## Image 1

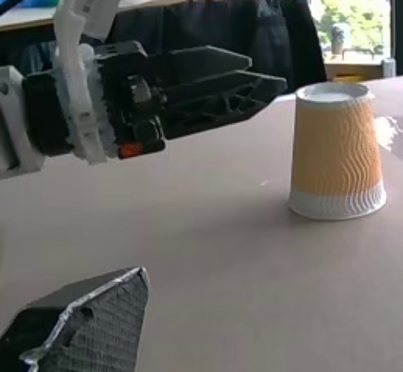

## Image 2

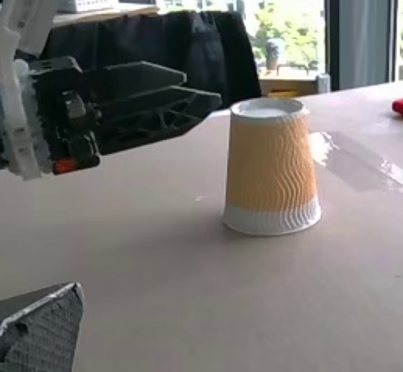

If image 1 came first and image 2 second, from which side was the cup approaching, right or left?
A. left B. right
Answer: B. right
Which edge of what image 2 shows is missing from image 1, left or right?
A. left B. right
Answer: B. right
